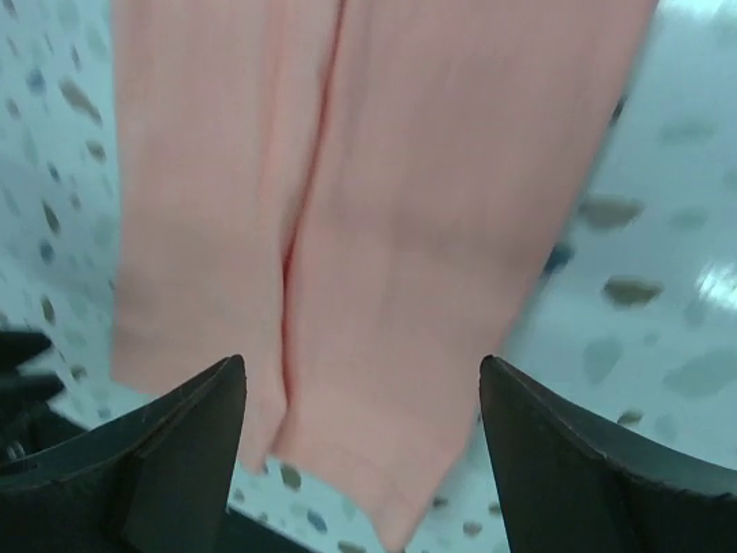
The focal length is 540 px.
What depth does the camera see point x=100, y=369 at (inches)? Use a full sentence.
Point x=100, y=369 sits 14.0 in from the camera.
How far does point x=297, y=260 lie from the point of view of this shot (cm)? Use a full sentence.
Along the camera's viewing axis, point x=297, y=260 is 25.4 cm out.
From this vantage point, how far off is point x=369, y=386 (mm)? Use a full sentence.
The camera sees point x=369, y=386 at a depth of 261 mm.
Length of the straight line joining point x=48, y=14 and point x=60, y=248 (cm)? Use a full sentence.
The distance separating point x=48, y=14 and point x=60, y=248 is roughly 13.3 cm.
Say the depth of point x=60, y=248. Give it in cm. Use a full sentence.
Point x=60, y=248 is at a depth of 33.3 cm.
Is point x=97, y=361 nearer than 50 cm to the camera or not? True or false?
True.
